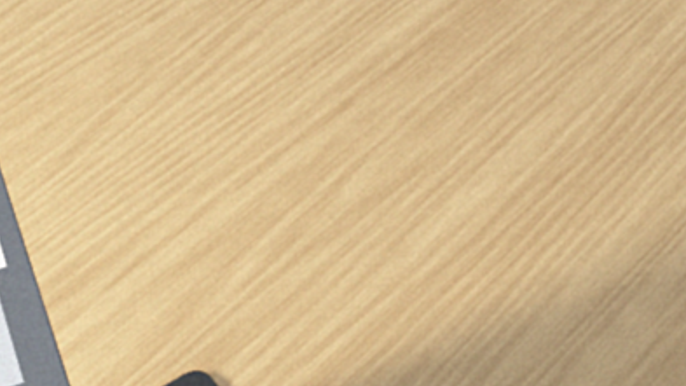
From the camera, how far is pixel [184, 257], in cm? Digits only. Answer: 88
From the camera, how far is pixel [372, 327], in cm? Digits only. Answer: 84
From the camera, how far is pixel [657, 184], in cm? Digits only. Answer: 90
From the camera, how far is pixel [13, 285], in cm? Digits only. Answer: 49
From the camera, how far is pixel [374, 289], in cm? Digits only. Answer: 86
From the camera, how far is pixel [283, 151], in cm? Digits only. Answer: 93
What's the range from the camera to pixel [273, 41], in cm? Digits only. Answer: 101
